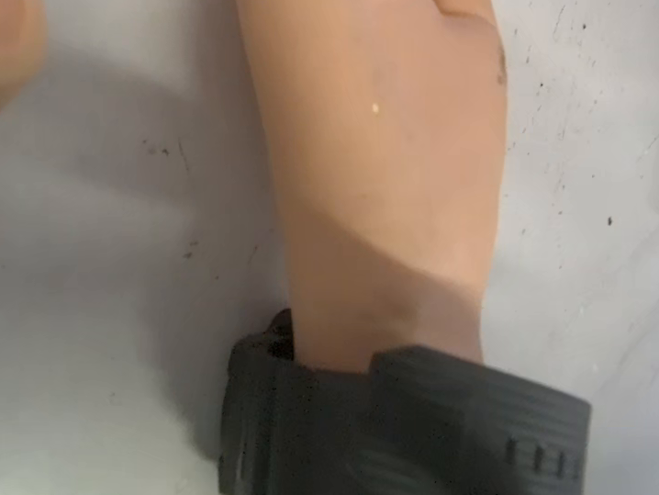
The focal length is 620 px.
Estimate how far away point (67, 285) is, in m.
0.126
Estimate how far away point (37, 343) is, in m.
0.122
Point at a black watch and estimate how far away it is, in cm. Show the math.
Pixel: (318, 430)
Endpoints: (220, 427), (584, 460)
Size in the image = sqrt((584 - 220)^2 + (460 - 427)^2) = 365 px
Actual size ≈ 7.1 cm
Distance = focal length * actual size / size in the image = 620 * 7.1 / 365 = 12.1 cm
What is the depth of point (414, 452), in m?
0.106
